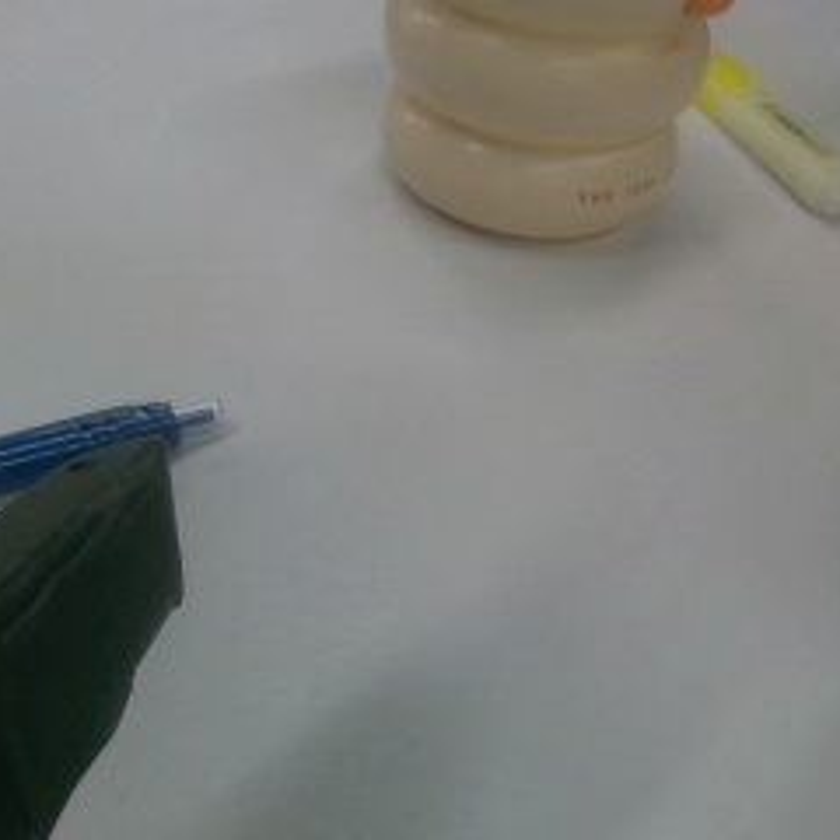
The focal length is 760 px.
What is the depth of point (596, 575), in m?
0.167
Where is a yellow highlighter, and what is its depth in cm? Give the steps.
Pixel: (813, 169)
Opposite edges: (763, 164), (800, 122)
Apparent size = sqrt((800 - 763)^2 + (164 - 122)^2) = 56 px
Physical size ≈ 2.2 cm
Distance from the camera = focal length * physical size / apparent size = 760 * 2.2 / 56 = 29.9 cm
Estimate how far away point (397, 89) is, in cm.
24.5
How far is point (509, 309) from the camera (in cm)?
22.7
